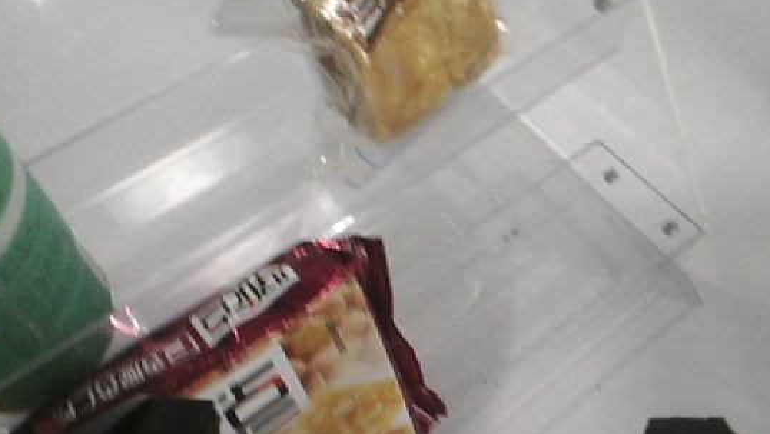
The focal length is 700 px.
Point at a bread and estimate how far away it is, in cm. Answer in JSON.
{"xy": [394, 46], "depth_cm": 26.1}
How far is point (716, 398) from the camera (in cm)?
36.1
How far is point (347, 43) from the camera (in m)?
0.251
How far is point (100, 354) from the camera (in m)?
0.233
